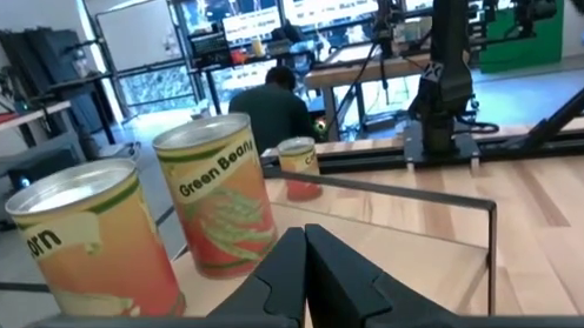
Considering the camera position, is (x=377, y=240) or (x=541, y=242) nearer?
(x=377, y=240)

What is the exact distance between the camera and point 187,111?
509.8cm

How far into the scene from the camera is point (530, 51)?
14.275 ft

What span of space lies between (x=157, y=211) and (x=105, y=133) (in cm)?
205.0

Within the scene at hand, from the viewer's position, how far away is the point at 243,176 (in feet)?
0.791

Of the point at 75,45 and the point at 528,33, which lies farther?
the point at 75,45

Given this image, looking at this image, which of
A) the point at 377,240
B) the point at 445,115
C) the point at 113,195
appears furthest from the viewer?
the point at 445,115

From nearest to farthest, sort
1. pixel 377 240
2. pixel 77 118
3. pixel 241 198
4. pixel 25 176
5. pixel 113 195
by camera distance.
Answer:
pixel 113 195, pixel 241 198, pixel 377 240, pixel 25 176, pixel 77 118

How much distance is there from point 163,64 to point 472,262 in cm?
519.7

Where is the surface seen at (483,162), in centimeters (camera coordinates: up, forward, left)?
(0.2, 69.9, -33.9)

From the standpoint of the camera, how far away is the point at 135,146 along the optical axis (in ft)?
14.620

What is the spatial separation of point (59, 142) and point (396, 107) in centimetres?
305.9

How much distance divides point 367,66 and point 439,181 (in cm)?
159.5

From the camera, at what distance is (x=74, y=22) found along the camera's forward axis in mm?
4669

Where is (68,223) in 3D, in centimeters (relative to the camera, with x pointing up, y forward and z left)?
(-2.9, 17.4, 10.7)

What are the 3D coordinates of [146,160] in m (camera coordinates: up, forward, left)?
(0.038, 4.073, 1.593)

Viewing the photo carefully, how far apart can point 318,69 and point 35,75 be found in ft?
10.373

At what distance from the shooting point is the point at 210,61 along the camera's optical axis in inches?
176.23

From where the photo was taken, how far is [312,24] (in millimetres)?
4491

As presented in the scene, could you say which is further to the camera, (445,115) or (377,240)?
(445,115)

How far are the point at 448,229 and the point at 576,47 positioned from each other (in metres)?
4.965

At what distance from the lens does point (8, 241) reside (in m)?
2.866

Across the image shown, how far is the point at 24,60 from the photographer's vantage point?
12.027 ft
